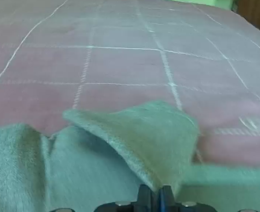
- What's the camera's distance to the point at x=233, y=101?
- Close to 43.8 cm.
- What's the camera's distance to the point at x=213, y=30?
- Close to 84.9 cm.
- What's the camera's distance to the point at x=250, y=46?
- Close to 74.3 cm.
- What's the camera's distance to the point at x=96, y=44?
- Close to 61.8 cm.
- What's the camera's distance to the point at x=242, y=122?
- Close to 38.0 cm.
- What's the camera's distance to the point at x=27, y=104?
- Close to 38.2 cm.
